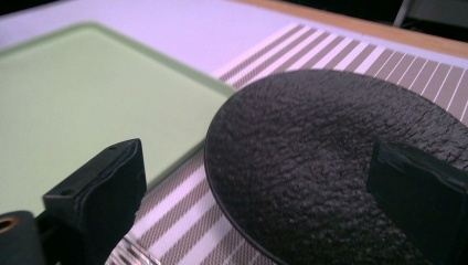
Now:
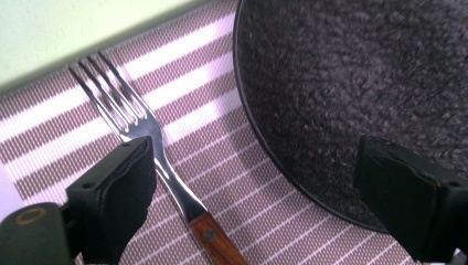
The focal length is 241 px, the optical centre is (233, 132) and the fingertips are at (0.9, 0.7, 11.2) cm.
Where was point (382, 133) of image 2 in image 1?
[362, 200]
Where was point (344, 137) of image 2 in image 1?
[330, 217]
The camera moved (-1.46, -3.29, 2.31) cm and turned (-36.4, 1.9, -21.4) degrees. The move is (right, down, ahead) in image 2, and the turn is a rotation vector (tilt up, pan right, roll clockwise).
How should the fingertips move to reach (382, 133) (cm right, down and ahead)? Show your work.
Same point in image 1: (362, 200)
Lens distortion: small
With the camera's turn undone = (362, 200) rotated by (36.4, -1.9, 21.4) degrees = (344, 86)
Shift in y = 86 - 133 = -47 px
Pixels from centre = 86 - 132 = -46 px
Depth = (focal length · move down - pixels from centre · move ahead) / shift = (241 · (-3.29) - (-46) · 2.31) / (-47) = (-792.89 - (-106.26)) / (-47) = -686.63 / (-47) = 14.6 cm
Right of the camera = (x - centre x) · depth / focal length = (382 - 233) · 14.6 / 241 = 9.0 cm
Down from the camera = (y - centre y) · depth / focal length = (133 - 132) · 14.6 / 241 = 0.1 cm
Offset = (right, down, depth) - fingertips = (9.0, 0.1, 14.6) - (0.9, 0.7, 11.2) = (8.1, -0.6, 3.4) cm
Between the fingers? no
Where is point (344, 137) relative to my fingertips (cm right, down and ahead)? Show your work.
Same point in image 1: (330, 217)
Lens distortion: small
With the camera's turn undone = (330, 217) rotated by (36.4, -1.9, 21.4) degrees = (309, 89)
Shift in y = 89 - 137 = -48 px
Pixels from centre = 89 - 132 = -43 px
Depth = (focal length · move down - pixels from centre · move ahead) / shift = (241 · (-3.29) - (-43) · 2.31) / (-48) = (-792.89 - (-99.33)) / (-48) = -693.56 / (-48) = 14.4 cm
Right of the camera = (x - centre x) · depth / focal length = (344 - 233) · 14.4 / 241 = 6.6 cm
Down from the camera = (y - centre y) · depth / focal length = (137 - 132) · 14.4 / 241 = 0.3 cm
Offset = (right, down, depth) - fingertips = (6.6, 0.3, 14.4) - (0.9, 0.7, 11.2) = (5.7, -0.4, 3.2) cm
Between the fingers? no
